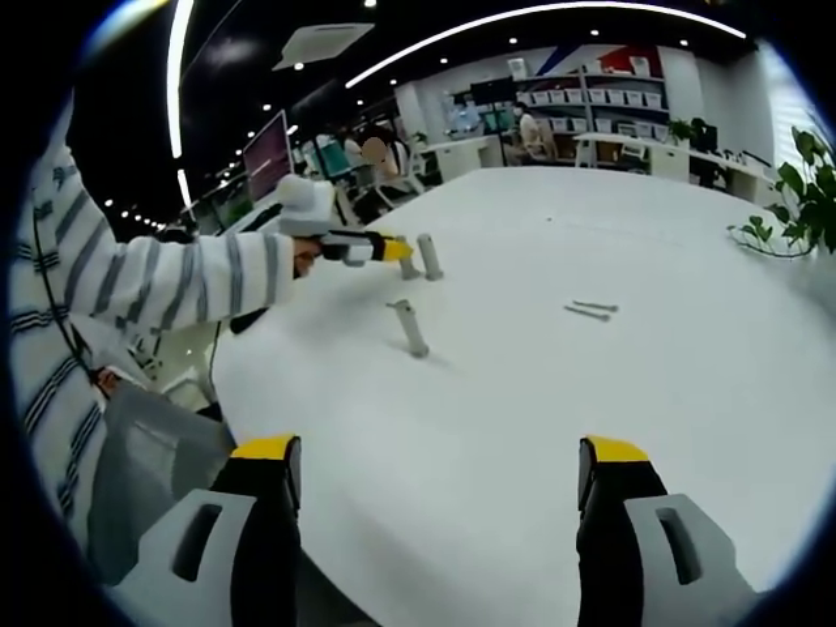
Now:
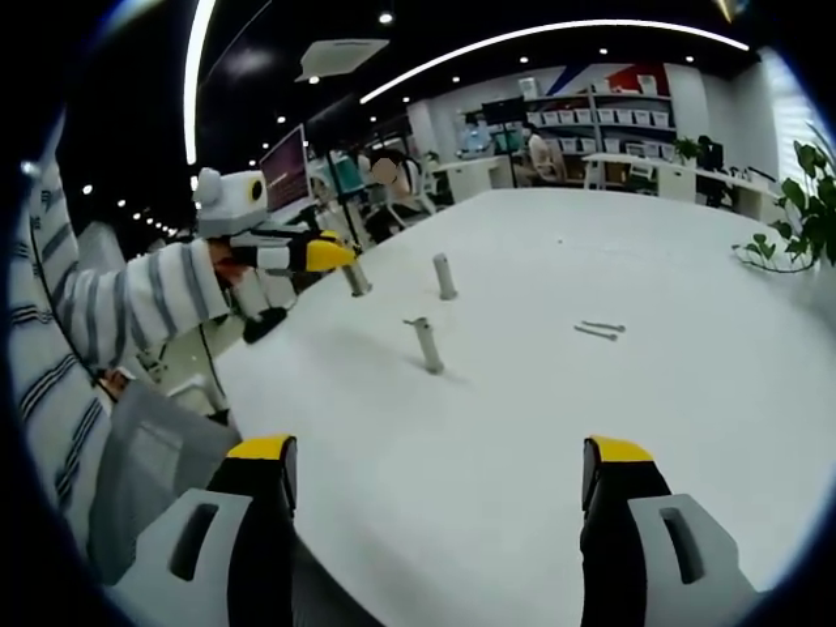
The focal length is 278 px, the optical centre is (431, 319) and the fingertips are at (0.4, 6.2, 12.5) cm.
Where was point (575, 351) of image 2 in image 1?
[565, 333]
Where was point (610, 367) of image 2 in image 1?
[602, 350]
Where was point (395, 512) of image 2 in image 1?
[386, 504]
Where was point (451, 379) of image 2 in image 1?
[437, 364]
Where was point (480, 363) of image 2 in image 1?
[466, 346]
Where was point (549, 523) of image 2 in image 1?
[546, 516]
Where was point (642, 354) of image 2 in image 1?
[633, 336]
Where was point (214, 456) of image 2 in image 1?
[209, 453]
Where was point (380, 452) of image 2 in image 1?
[368, 442]
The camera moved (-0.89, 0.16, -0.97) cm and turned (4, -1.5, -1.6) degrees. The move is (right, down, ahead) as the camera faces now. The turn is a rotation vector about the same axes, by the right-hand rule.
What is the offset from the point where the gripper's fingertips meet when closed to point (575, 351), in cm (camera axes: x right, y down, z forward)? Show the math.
Same point in image 1: (565, 333)
Lens distortion: small
With the camera's turn undone = (565, 333) rotated by (-4, 1.5, 1.6) degrees = (574, 357)
Disparity in y = 357 − 351 = 6 px, too small to triangulate
Depth by eye ≈ 25.7 cm
Right of the camera ≈ 14.8 cm
Down from the camera ≈ 3.4 cm
Offset = (right, down, depth) − fingertips = (14.8, 3.4, 25.7) − (0.4, 6.2, 12.5) = (14.4, -2.8, 13.2) cm
Is that point where the fingertips would close? no
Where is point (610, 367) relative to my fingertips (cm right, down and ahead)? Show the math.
Same point in image 1: (602, 350)
Lens distortion: too large to triangulate
Depth by eye ≈ 22.5 cm
Right of the camera ≈ 17.3 cm
Down from the camera ≈ 4.7 cm
Offset = (right, down, depth) − fingertips = (17.3, 4.7, 22.5) − (0.4, 6.2, 12.5) = (16.9, -1.5, 10.0) cm
Is that point where the fingertips would close? no
